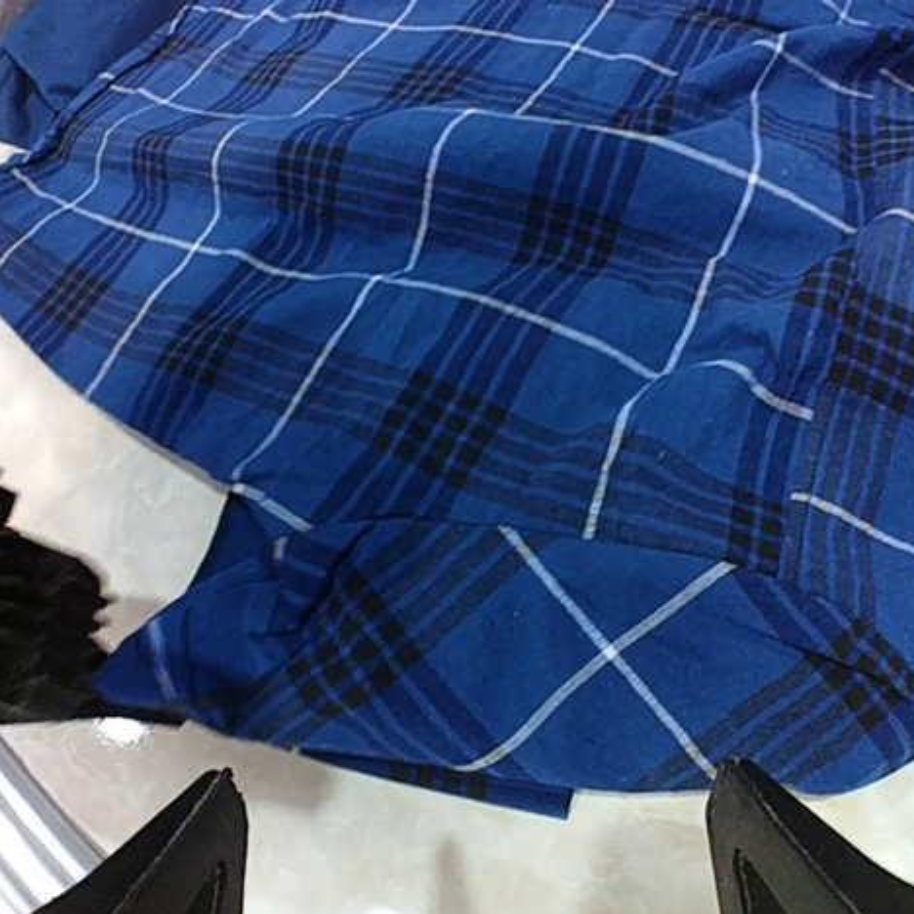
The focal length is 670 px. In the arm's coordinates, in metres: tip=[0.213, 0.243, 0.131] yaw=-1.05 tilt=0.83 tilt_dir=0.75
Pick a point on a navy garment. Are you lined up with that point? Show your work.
Navy garment: at (620, 352)
Going straight down, the gripper lands at: (558, 760)
Gap right in the image: about 0.029 m
Gap up in the image: about 0.135 m
Image right, in the arm's axes = (cos(yaw), sin(yaw)) = (cos(-1.05), sin(-1.05)) = (0.498, -0.867)
Image up, in the arm's axes = (-sin(yaw), cos(yaw)) = (0.867, 0.498)
Move = gap right * image right + gap up * image up = 0.029 * (0.498, -0.867) + 0.135 * (0.867, 0.498) = (0.131, 0.042) m
Target = tip + move = (0.213, 0.243) + (0.131, 0.042) = (0.344, 0.285) m
Length of the move = sqrt(0.131^2 + 0.042^2) = 0.138 m
Lined up (within 0.02 m)? 0.138 >= 0.02, so no
